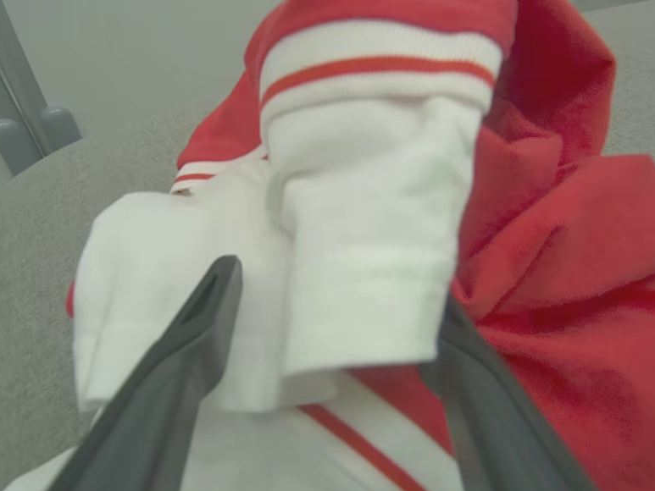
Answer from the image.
Estimate depth: the surface at [280, 152]. -> Around 9.8 centimetres.
the depth at the surface at [392, 81]? -> Around 9.1 centimetres.
what depth is the surface at [159, 133] at -> Around 28.6 centimetres.
Measure the straight-line distance from the surface at [367, 54] to the surface at [392, 81]. -> Around 0.9 centimetres.
Which is closer to the camera if you compare the surface at [209, 2] and the surface at [367, 54]? -> The surface at [367, 54].
The surface at [37, 221] from the surface at [209, 2], distance? -> Around 50.3 centimetres.
What is the distance between the surface at [159, 133] and the surface at [280, 152], measured point to point? -> Around 22.3 centimetres.
